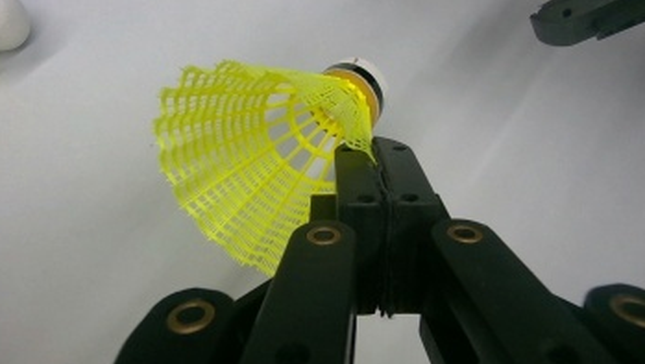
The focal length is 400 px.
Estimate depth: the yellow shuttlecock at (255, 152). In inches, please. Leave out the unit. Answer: 5.4
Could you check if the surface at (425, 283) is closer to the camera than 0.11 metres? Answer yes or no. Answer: yes
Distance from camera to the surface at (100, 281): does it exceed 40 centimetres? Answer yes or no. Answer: no
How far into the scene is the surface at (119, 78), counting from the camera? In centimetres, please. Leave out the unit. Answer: 18.6
